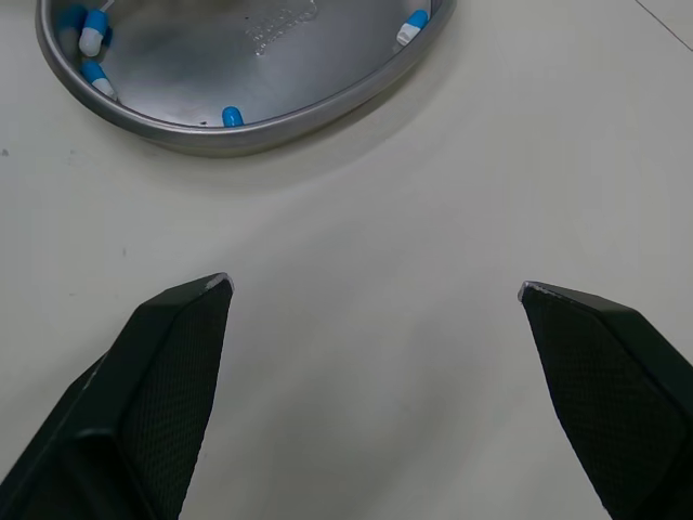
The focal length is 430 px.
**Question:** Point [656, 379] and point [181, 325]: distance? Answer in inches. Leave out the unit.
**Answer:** 2.9

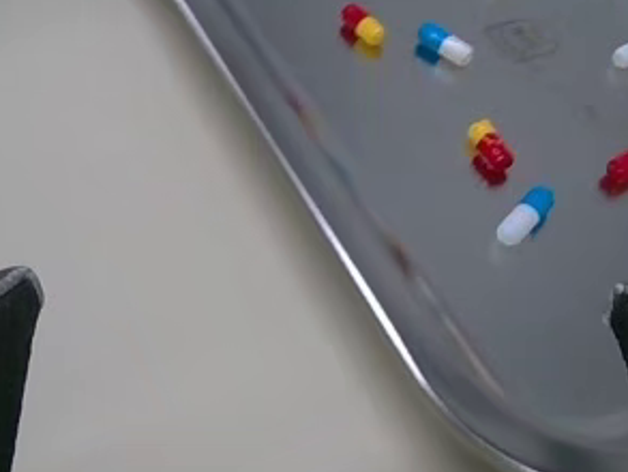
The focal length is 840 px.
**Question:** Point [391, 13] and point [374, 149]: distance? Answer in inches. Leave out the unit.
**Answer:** 2.7

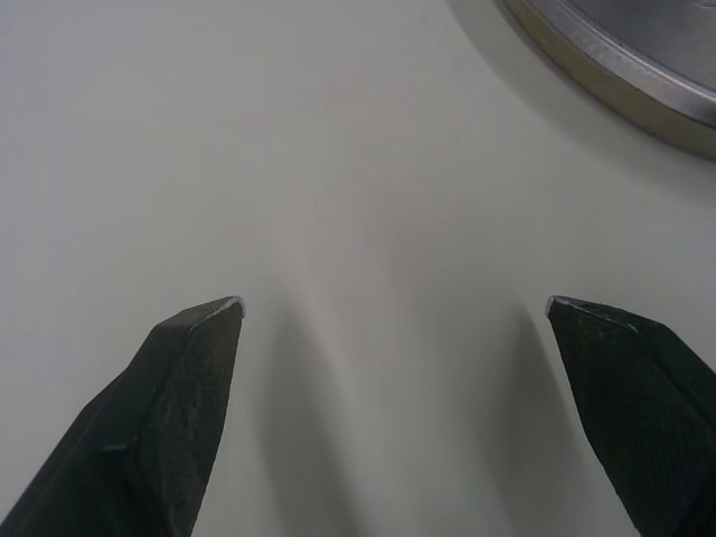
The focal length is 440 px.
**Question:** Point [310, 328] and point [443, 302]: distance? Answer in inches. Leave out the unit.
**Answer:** 1.4

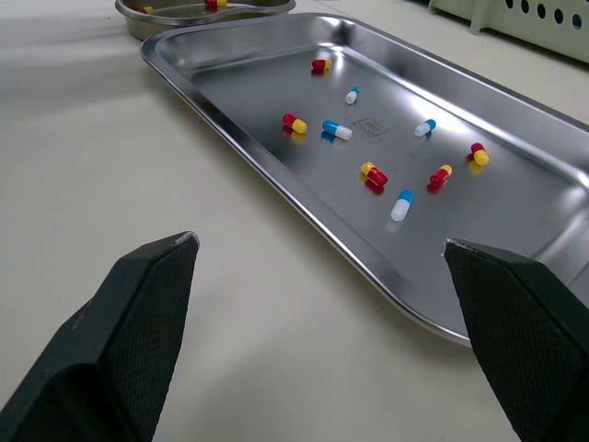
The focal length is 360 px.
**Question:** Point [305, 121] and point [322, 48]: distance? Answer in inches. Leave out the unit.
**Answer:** 5.4

